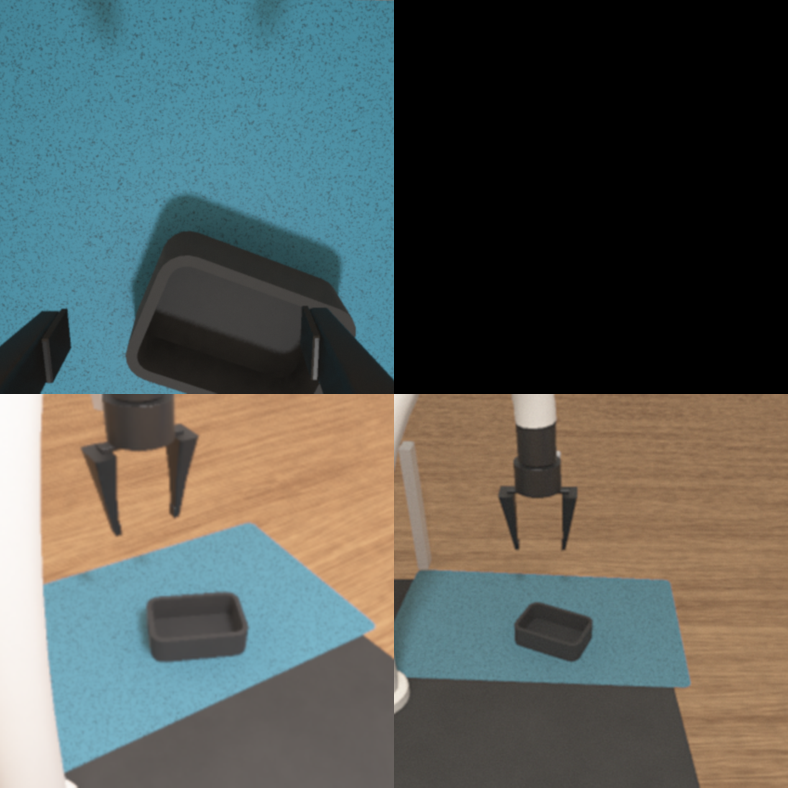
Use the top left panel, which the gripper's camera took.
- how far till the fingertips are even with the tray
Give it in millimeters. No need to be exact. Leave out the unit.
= 139
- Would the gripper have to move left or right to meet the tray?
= right
